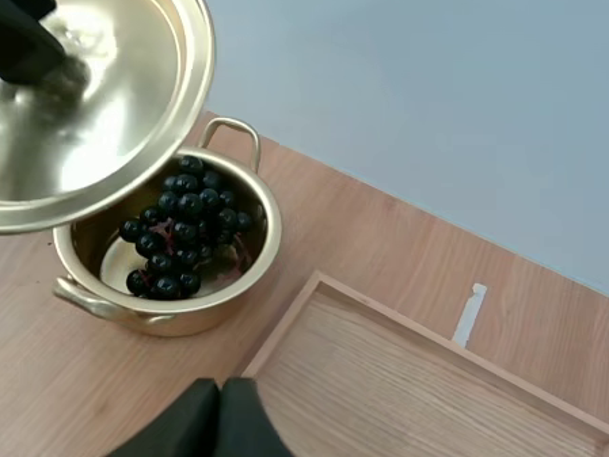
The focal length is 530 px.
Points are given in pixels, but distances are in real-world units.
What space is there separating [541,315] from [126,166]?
387 millimetres

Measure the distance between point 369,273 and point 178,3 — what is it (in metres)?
0.288

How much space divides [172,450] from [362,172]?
0.482 meters

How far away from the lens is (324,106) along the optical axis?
512 millimetres

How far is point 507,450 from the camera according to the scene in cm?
37.1

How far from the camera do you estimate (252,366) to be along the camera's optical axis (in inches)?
14.43

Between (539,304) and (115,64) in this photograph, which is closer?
(115,64)

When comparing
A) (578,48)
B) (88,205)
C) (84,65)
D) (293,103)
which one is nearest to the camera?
(88,205)

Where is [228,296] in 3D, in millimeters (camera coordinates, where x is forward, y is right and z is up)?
(347, -51, -45)

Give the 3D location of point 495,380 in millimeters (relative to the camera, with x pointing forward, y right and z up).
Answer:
(399, 145, -116)

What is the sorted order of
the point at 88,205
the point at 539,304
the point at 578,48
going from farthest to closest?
1. the point at 539,304
2. the point at 578,48
3. the point at 88,205

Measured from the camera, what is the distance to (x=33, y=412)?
13.51 inches

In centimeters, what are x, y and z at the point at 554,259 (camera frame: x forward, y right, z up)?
(49.7, 23.3, -3.0)

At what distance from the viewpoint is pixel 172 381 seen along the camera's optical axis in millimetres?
375

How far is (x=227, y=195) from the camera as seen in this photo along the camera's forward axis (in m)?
0.424

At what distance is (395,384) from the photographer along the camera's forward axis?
0.393m

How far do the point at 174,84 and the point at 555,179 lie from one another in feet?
1.097

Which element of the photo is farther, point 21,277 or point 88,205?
point 21,277

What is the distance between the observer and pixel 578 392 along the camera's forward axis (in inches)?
16.58

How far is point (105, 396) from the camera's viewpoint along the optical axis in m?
0.359

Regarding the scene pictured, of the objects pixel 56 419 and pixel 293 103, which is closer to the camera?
pixel 56 419

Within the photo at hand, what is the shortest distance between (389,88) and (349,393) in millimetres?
260

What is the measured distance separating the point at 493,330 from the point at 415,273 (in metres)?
0.081
